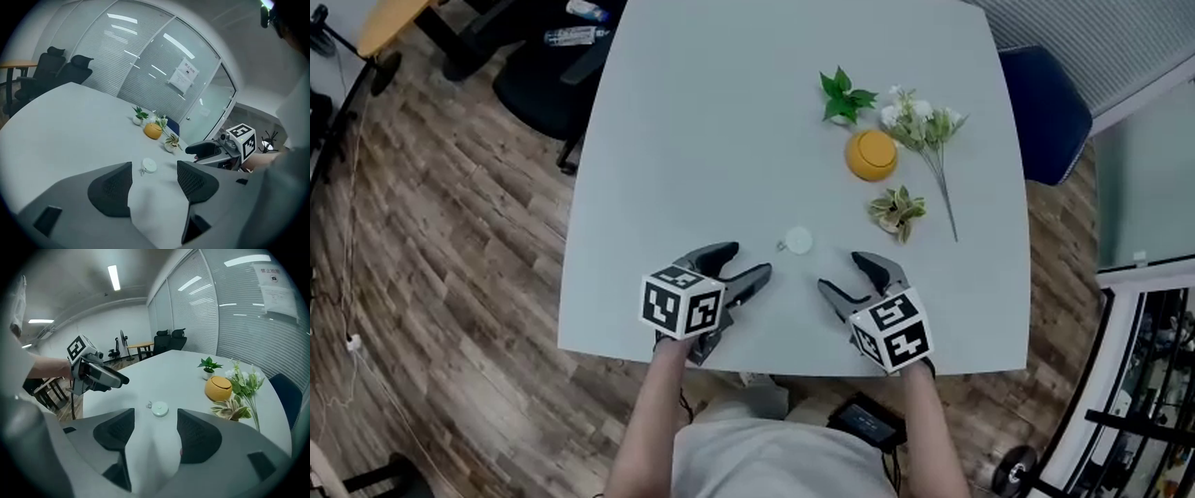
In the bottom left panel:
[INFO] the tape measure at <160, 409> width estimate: 49 millimeters
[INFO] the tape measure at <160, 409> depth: 212 millimeters
